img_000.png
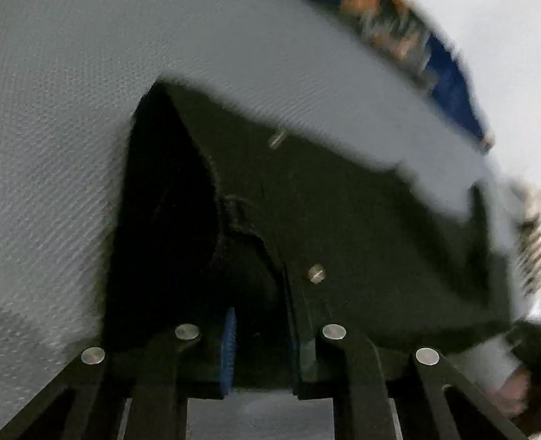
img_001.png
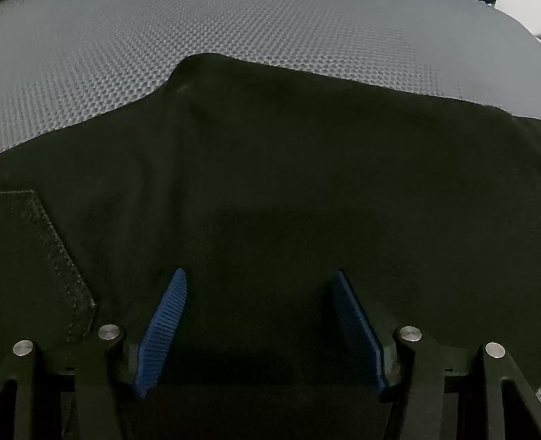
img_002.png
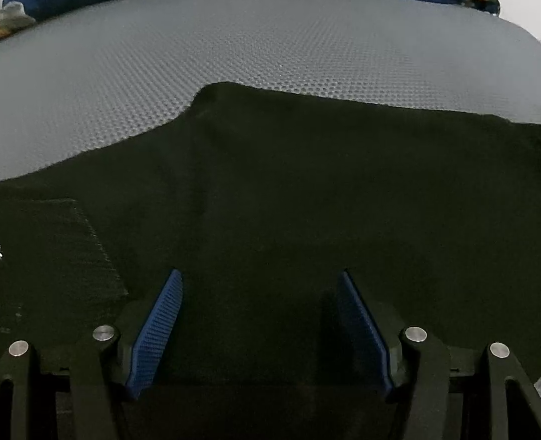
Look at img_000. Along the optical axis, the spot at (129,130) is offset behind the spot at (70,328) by 60 mm.
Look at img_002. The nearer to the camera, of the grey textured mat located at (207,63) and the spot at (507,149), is the spot at (507,149).
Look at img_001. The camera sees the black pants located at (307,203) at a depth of 137 mm.
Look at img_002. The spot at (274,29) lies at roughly 275 mm from the camera.
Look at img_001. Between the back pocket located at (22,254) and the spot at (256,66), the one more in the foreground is the back pocket located at (22,254).
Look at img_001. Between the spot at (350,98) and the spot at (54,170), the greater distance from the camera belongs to the spot at (350,98).
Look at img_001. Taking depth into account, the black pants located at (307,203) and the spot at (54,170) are 126 mm apart.
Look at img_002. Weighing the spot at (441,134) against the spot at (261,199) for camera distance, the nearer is the spot at (261,199).
